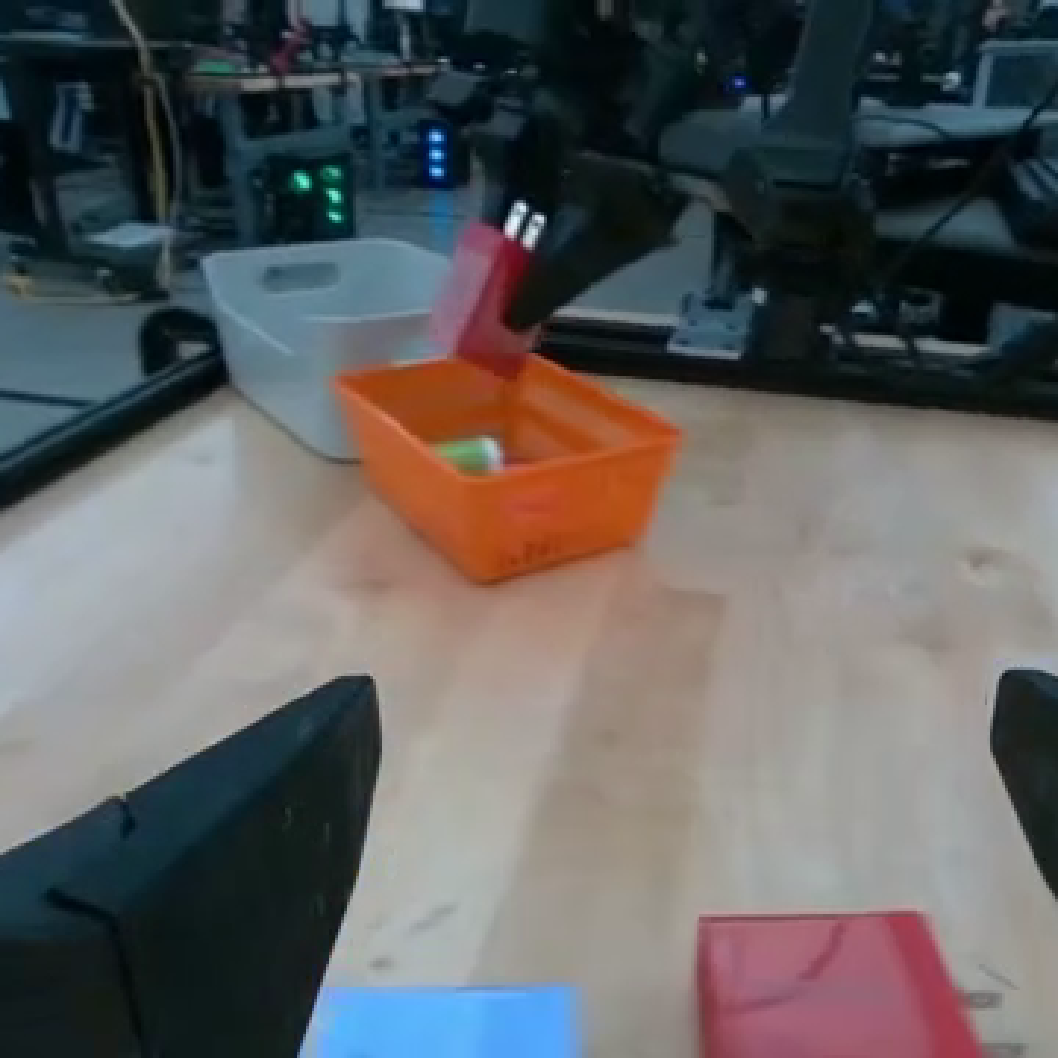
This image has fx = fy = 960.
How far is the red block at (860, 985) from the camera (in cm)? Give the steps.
Real size ≈ 5.7 cm
Edge pixels: (697, 985), (953, 985)
Size in pixels = 953 − 697 = 256 px
Distance from the camera = focal length × real size / size in pixels = 960 × 5.7 / 256 = 21.4 cm
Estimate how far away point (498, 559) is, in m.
0.407
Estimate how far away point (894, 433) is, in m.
0.589
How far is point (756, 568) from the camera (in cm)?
43.3
